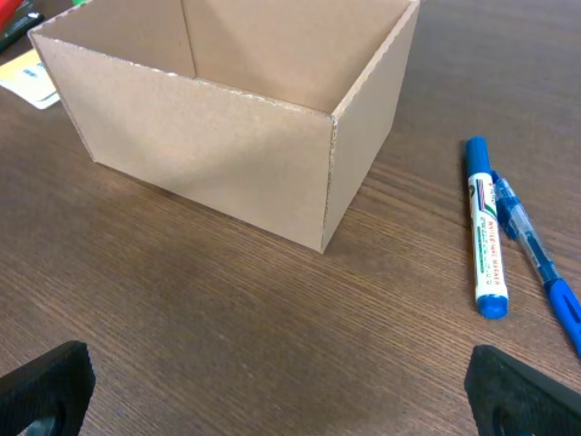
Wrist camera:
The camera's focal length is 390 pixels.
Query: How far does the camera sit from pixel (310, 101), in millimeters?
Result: 333 millimeters
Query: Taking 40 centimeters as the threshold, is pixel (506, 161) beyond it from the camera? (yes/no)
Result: No
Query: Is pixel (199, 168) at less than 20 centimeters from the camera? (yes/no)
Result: No
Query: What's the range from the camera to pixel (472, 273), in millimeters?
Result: 238 millimeters
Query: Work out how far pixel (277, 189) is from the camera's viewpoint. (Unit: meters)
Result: 0.227 meters
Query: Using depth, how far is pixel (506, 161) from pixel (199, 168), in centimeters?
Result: 22.5 centimeters
